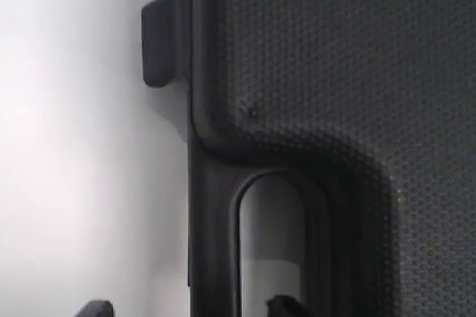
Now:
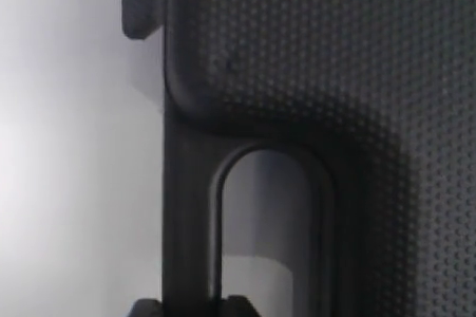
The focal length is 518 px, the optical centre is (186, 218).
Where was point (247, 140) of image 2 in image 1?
moved
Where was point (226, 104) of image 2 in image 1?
moved
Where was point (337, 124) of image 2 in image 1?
moved
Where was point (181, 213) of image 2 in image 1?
moved
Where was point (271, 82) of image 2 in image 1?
moved
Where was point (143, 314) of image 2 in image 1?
on the gripper
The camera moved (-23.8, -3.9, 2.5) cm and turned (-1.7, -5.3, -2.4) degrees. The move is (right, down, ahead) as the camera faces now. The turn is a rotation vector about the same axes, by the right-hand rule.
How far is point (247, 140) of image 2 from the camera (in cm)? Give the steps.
Same point in image 1: it moved, so can't triangulate
Depth ≈ 11.4 cm
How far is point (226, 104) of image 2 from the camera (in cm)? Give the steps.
Same point in image 1: it moved, so can't triangulate
Depth ≈ 10.3 cm
